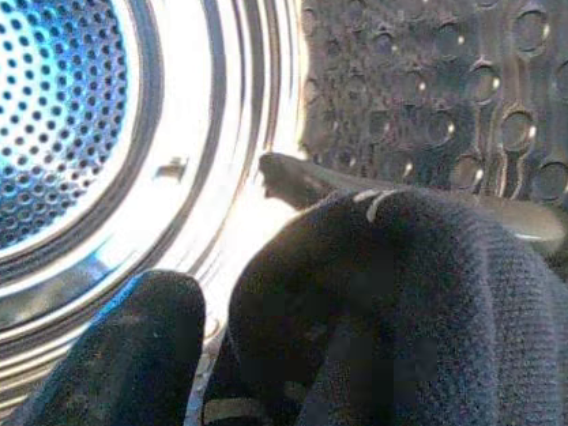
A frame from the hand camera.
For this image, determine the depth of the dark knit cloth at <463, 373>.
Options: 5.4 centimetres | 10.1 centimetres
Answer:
5.4 centimetres
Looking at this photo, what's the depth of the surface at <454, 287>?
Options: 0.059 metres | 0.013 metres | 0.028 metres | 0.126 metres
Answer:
0.059 metres
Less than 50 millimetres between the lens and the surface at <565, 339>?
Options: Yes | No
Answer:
No
